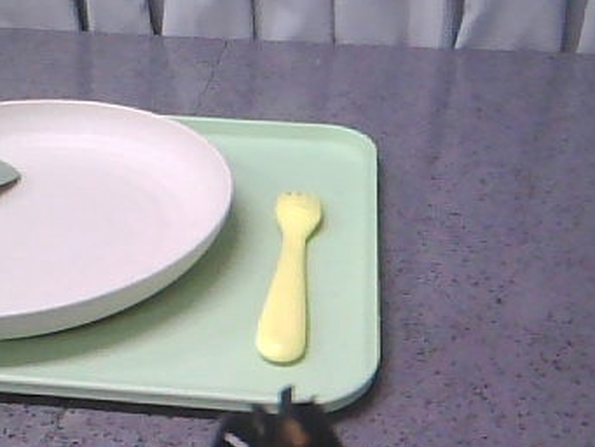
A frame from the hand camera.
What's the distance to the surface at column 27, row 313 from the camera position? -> 13.7 in
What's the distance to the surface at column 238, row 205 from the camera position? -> 19.4 in
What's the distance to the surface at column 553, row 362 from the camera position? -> 15.2 in
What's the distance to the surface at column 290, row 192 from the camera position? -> 19.4 in
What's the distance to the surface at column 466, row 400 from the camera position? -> 14.3 in
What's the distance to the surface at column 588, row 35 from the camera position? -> 29.2 in
